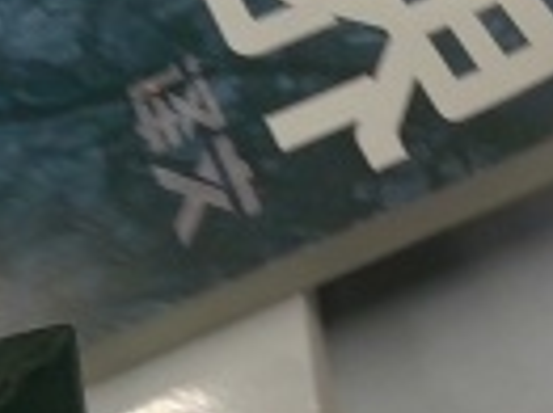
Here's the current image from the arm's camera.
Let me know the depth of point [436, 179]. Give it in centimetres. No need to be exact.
It's roughly 11 centimetres from the lens.
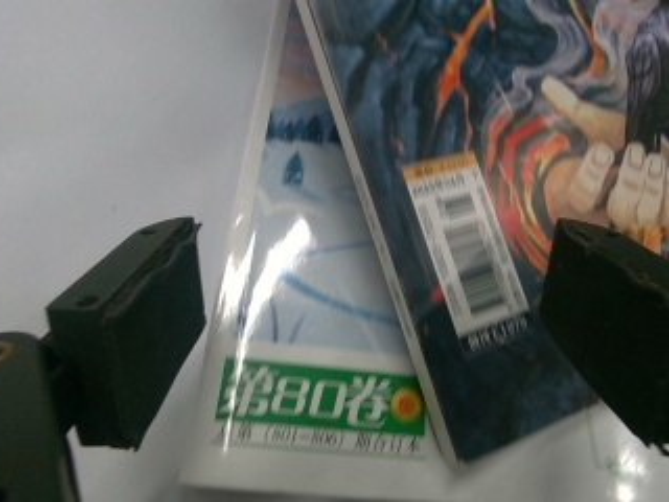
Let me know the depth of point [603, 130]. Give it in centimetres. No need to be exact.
It's roughly 12 centimetres from the lens.
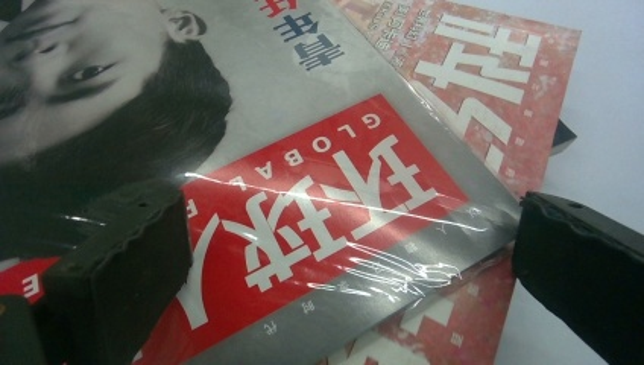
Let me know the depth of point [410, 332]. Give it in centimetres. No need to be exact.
It's roughly 9 centimetres from the lens.
